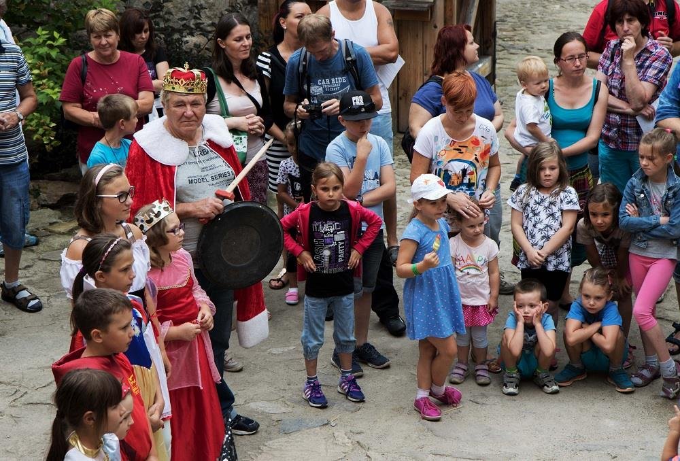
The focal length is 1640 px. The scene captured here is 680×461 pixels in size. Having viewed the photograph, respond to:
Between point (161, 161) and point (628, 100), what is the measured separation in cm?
420

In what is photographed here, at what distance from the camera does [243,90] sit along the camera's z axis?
10906 mm

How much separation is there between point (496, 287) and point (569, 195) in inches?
29.0

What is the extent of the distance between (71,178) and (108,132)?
5.58 m

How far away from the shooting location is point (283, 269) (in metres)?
12.5

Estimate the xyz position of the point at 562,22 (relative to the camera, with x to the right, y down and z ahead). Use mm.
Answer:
(3375, -3159, 24808)

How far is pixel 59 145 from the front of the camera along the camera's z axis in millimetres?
15660

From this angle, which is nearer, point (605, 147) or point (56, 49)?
point (605, 147)

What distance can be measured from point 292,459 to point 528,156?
2.99 meters

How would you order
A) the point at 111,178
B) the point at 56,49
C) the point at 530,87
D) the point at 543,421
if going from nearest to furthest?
1. the point at 111,178
2. the point at 543,421
3. the point at 530,87
4. the point at 56,49

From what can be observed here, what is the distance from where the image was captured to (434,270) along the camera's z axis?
9.05m

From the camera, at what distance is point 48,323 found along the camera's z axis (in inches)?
448

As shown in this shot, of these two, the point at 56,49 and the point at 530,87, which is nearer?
the point at 530,87

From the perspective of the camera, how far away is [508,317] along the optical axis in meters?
10.2

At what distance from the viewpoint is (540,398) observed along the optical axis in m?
9.50

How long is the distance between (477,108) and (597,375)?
6.46 ft

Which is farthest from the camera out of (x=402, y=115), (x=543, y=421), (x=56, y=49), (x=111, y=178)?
(x=402, y=115)

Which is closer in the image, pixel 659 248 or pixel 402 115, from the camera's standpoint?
pixel 659 248

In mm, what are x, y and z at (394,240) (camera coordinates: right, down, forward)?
(388, 71, 11756)

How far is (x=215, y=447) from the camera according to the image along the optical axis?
26.7ft

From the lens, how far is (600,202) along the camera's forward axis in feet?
32.4

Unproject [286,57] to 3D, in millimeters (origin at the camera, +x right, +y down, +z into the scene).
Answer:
(-383, -1243, 11756)

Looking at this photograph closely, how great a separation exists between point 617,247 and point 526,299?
0.83m
